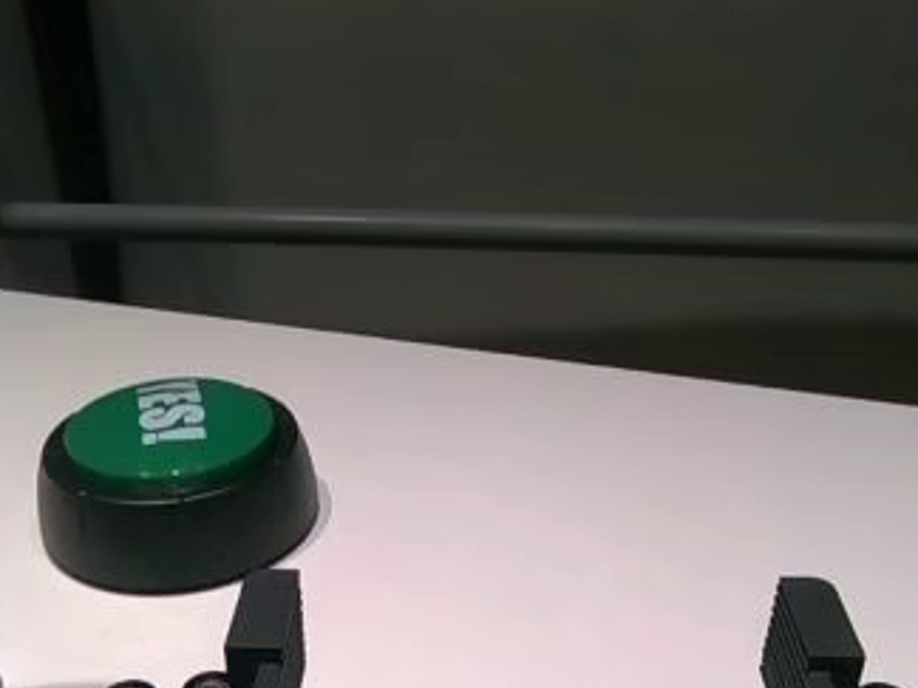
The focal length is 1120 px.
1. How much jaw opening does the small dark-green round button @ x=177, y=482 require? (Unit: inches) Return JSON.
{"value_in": 3.2}
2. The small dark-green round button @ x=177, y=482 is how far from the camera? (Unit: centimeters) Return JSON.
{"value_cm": 32.1}
